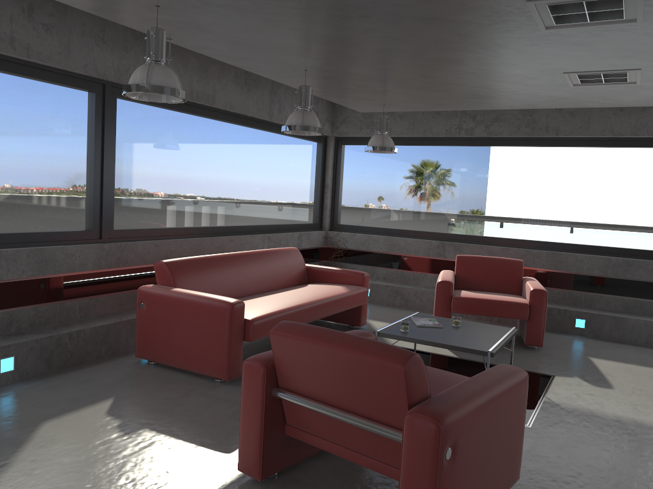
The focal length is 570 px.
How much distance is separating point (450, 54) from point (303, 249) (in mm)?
4604

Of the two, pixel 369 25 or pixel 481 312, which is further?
pixel 481 312

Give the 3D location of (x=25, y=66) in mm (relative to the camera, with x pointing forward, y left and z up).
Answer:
(4511, 2403, 1422)

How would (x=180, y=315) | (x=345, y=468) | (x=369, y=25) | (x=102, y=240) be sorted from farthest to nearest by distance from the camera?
(x=102, y=240) → (x=180, y=315) → (x=369, y=25) → (x=345, y=468)

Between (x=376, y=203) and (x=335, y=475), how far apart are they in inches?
236

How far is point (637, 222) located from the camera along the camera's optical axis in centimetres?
707

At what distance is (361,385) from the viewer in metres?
2.55

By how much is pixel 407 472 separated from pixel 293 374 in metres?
0.76

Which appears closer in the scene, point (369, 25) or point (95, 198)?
point (369, 25)

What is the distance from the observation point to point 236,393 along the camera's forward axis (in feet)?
14.0

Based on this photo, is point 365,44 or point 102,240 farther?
point 102,240

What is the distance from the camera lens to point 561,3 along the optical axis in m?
3.07

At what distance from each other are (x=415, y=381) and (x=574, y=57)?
2.98 metres

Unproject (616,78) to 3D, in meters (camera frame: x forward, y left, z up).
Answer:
(4.86, -2.50, 1.43)

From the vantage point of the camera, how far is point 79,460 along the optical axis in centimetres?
311

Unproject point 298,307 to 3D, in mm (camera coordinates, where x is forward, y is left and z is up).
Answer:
(5126, 251, -569)

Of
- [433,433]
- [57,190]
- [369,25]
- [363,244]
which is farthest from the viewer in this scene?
[363,244]

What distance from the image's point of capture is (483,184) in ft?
26.1

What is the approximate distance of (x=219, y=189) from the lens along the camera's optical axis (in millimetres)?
6827

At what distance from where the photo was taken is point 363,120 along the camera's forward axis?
858 centimetres

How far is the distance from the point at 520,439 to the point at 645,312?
487 cm

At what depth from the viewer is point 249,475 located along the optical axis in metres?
2.97

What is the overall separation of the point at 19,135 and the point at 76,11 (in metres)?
1.15
